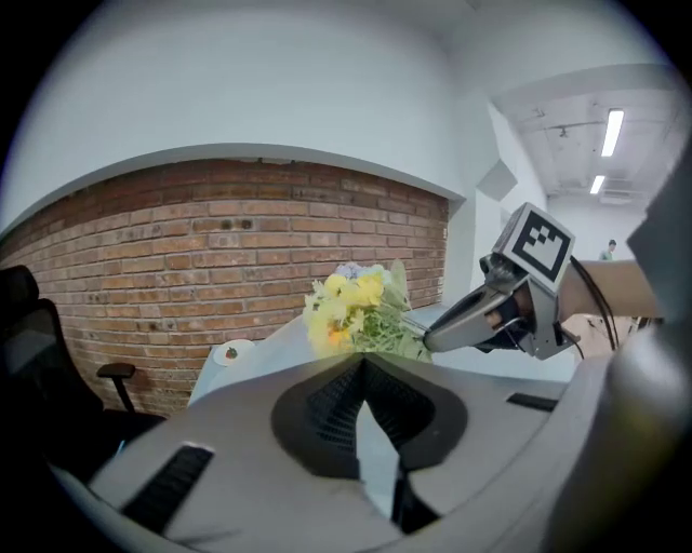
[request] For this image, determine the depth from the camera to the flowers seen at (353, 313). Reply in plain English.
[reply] I'd estimate 184 millimetres.
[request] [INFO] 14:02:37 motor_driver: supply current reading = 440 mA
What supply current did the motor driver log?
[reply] The motor driver logged a supply current of 440 mA.
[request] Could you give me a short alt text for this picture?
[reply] A wrist-level view of a gripper near a bunch of yellow flowers on a table, with a brick wall behind.
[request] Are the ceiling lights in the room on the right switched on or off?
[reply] Switched on
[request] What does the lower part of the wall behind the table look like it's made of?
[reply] Reddish-brown brick
